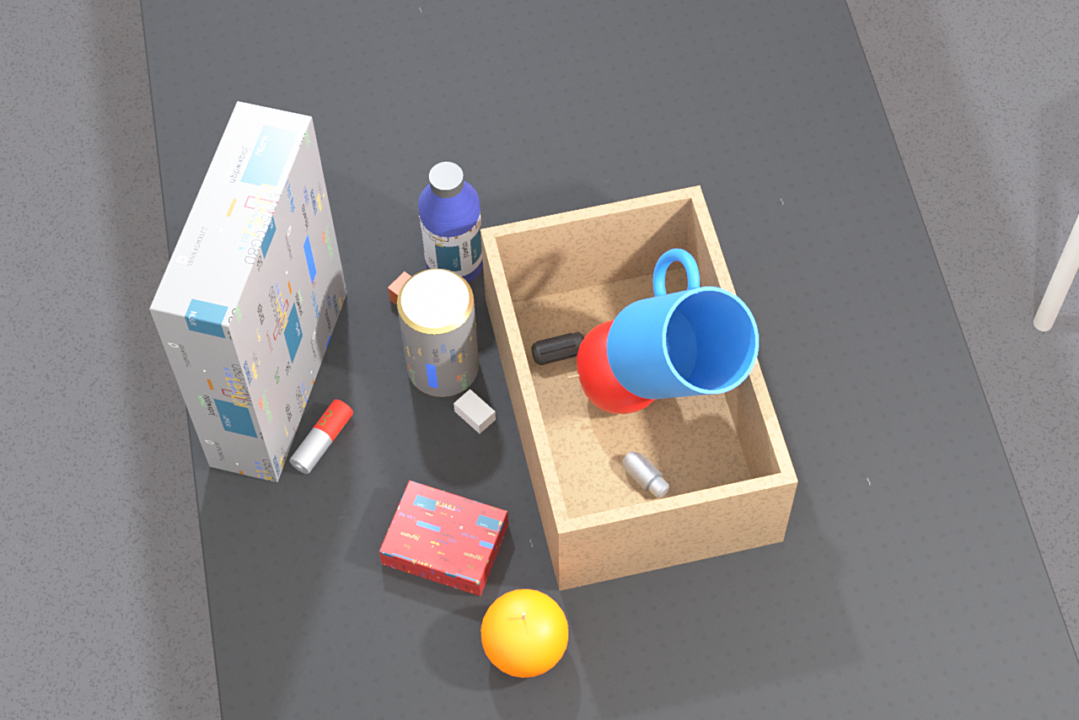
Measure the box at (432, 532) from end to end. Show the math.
Real size ≈ 9.5 cm
Edges: (392, 520), (497, 554)
Size in pixels = sqrt((497 - 392)^2 + (554 - 520)^2) = 110 px
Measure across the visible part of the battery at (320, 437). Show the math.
Real size ≈ 7.4 cm
Edges: (297, 469), (346, 403)
Size in pixels = sqrt((346 - 297)^2 + (469 - 403)^2) = 82 px
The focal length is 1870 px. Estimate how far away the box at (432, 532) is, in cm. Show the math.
Depth = focal length * real size / size in pixels = 1870 * 9.5 / 110 = 161.5 cm
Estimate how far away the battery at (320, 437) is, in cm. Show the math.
Depth = focal length * real size / size in pixels = 1870 * 7.4 / 82 = 168.8 cm
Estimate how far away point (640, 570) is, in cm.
160.8
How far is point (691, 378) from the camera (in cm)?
162.5
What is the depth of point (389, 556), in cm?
159.5
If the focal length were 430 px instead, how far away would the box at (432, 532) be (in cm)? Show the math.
Depth = focal length * real size / size in pixels = 430 * 9.5 / 110 = 37.1 cm
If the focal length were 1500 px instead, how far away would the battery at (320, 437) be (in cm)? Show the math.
Depth = focal length * real size / size in pixels = 1500 * 7.4 / 82 = 135.4 cm
